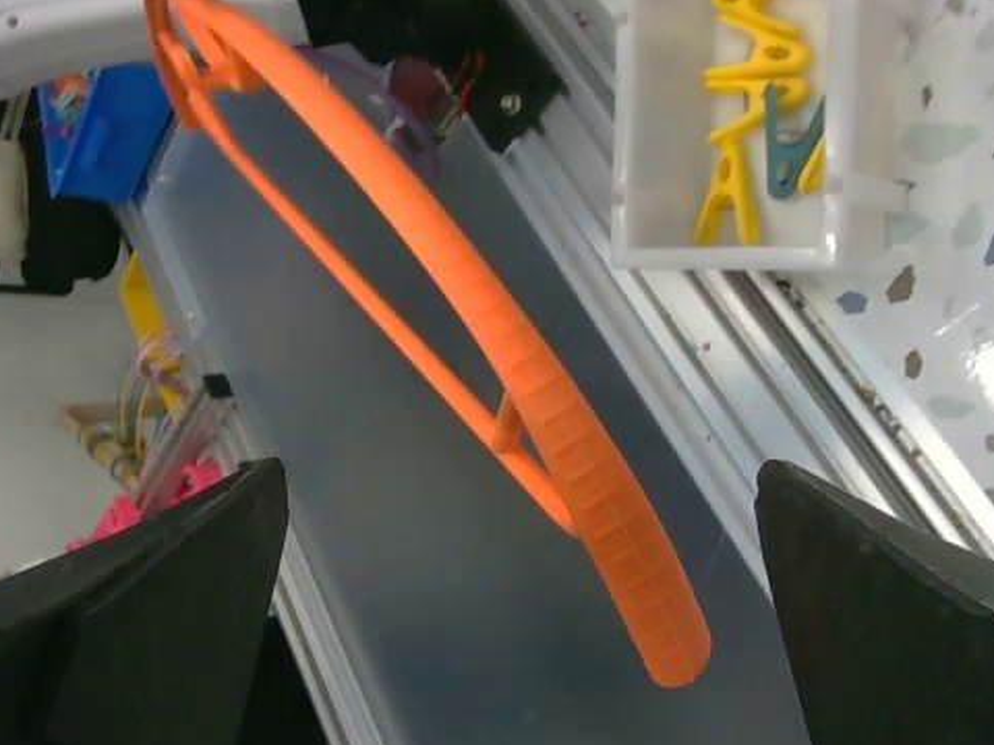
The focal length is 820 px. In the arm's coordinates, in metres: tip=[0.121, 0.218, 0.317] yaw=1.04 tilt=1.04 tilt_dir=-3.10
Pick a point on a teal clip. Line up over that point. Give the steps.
Teal clip: at (785, 154)
Where the gripper would land: (564, 461)
Gap right in the image ≈ -0.089 m, after correcting for the viewing angle (in raw pixels, the point is right of the landing spot)
Gap up in the image ≈ 0.111 m
Image right, in the arm's axes = (cos(yaw), sin(yaw)) = (cos(1.04), sin(1.04)) = (0.506, 0.862)
Image up, in the arm's axes = (-sin(yaw), cos(yaw)) = (-0.862, 0.506)
Move = gap right * image right + gap up * image up = -0.089 * (0.506, 0.862) + 0.111 * (-0.862, 0.506) = (-0.141, -0.021) m
New position = tip + move = (0.121, 0.218) + (-0.141, -0.021) = (-0.020, 0.197) m
Distance to move = sqrt((-0.141)^2 + (-0.021)^2) = 0.143 m
Lined up already (within 0.02 m)? 0.143 >= 0.02, so no
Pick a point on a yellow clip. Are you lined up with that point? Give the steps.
Yellow clip: at (729, 189)
Where the gripper would land: (564, 461)
Gap right in the image ≈ -0.121 m, after correcting for the viewing angle (in raw pixels, the point is right of the landing spot)
Gap up in the image ≈ 0.097 m
Image right, in the arm's axes = (cos(yaw), sin(yaw)) = (cos(1.04), sin(1.04)) = (0.506, 0.862)
Image up, in the arm's axes = (-sin(yaw), cos(yaw)) = (-0.862, 0.506)
Move = gap right * image right + gap up * image up = -0.121 * (0.506, 0.862) + 0.097 * (-0.862, 0.506) = (-0.145, -0.055) m
New position = tip + move = (0.121, 0.218) + (-0.145, -0.055) = (-0.024, 0.163) m
Distance to move = sqrt((-0.145)^2 + (-0.055)^2) = 0.155 m
Lined up (within 0.02 m)? 0.155 >= 0.02, so no
